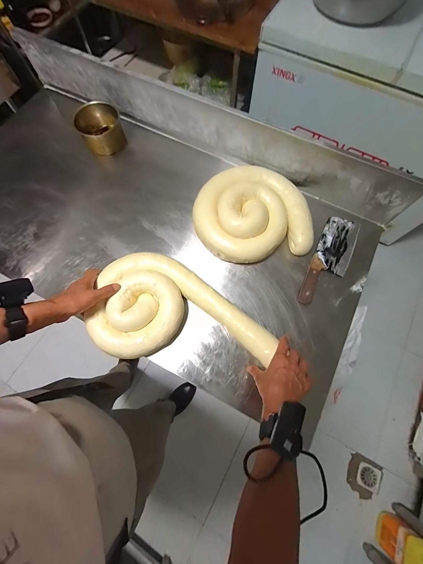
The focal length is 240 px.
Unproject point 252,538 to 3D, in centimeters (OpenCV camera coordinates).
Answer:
(4.9, 30.6, 28.2)

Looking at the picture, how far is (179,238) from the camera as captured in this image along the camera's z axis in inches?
25.55

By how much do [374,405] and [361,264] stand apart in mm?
1244

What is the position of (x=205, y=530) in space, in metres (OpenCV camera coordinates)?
(-0.027, 1.101, 1.046)

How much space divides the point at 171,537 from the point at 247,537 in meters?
1.18

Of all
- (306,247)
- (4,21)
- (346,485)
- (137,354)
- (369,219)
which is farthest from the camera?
(4,21)

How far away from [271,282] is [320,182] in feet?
1.01

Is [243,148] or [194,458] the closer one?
[243,148]

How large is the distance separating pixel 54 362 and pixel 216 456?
3.280 ft

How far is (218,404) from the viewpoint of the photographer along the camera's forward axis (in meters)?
1.35

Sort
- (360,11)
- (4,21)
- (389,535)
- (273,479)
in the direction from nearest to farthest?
(273,479) < (360,11) < (389,535) < (4,21)

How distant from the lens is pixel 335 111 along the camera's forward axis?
3.271 ft

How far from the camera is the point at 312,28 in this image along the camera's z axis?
0.89 metres

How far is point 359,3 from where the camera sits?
822 millimetres

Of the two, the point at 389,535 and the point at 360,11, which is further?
the point at 389,535

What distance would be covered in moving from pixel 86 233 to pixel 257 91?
1031 mm

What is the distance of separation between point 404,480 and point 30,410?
155.0 centimetres

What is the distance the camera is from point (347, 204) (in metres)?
0.65

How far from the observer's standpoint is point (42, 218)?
66.0 centimetres

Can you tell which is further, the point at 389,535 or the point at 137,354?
the point at 389,535

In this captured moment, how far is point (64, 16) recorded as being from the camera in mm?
1491

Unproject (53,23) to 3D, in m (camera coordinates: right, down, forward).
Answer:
(-1.009, -1.648, 1.508)

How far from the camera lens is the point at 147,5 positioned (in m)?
1.09
